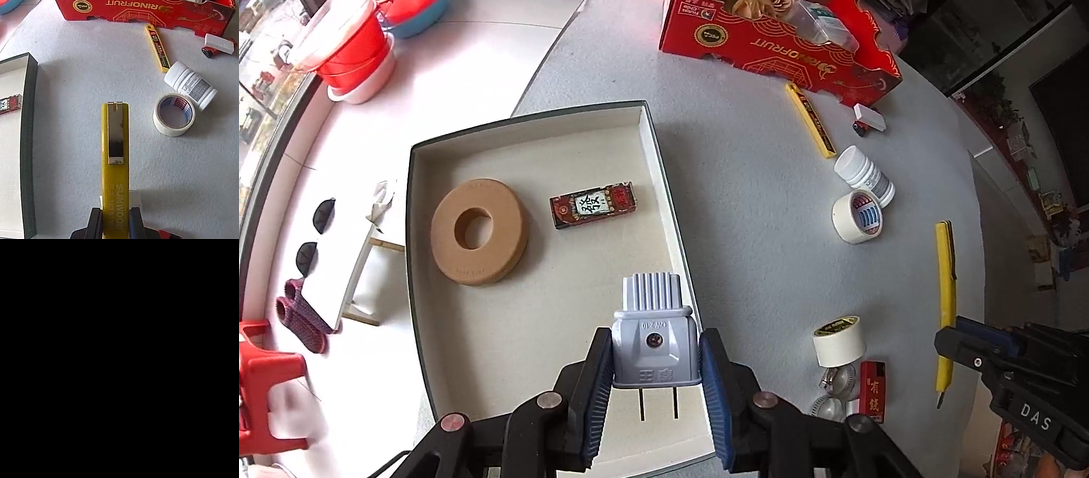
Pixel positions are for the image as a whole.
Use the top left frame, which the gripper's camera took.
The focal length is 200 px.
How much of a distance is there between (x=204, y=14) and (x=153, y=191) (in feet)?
0.906

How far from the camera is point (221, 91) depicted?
0.922ft

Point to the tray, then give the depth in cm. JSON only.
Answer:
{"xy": [28, 148], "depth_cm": 26.6}

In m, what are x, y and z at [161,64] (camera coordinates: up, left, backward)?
(0.086, -0.062, -0.292)

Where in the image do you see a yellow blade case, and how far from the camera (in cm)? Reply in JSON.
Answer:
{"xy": [158, 48], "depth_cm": 30.2}

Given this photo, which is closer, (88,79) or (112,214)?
(112,214)

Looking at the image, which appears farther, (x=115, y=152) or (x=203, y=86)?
(x=203, y=86)

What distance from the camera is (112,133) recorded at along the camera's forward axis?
0.370ft

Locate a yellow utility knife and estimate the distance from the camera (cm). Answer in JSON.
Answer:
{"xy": [115, 164], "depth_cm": 11.1}

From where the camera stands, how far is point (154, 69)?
0.300 meters

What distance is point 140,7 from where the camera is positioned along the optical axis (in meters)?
0.288

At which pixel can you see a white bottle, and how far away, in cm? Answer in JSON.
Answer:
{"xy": [190, 85], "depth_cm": 24.7}

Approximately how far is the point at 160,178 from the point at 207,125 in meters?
0.102

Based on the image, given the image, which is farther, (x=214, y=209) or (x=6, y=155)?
(x=6, y=155)

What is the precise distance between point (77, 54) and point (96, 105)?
10.3cm

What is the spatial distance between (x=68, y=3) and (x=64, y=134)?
9.14 inches

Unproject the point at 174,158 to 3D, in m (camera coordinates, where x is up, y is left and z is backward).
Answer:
(-0.050, -0.074, -0.256)

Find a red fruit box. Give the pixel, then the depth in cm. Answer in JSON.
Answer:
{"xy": [146, 7], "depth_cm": 28.7}

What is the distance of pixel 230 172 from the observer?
9.55 inches

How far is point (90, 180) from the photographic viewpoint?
0.842ft

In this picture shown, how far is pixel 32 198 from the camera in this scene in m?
0.250

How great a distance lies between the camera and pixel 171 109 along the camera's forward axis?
27.7 centimetres
